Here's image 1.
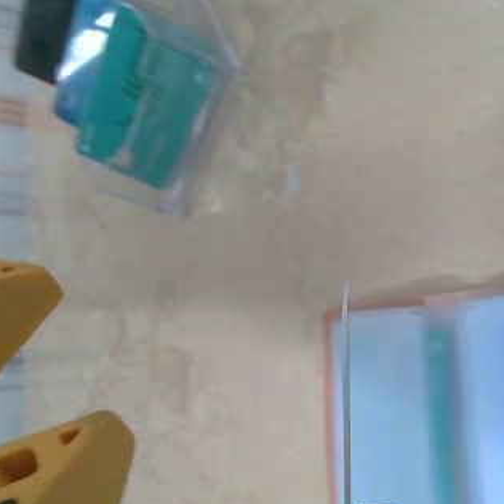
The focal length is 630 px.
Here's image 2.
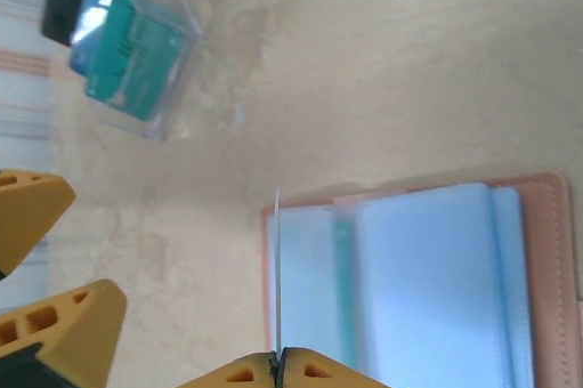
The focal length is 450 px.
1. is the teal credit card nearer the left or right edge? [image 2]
left
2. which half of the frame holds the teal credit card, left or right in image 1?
left
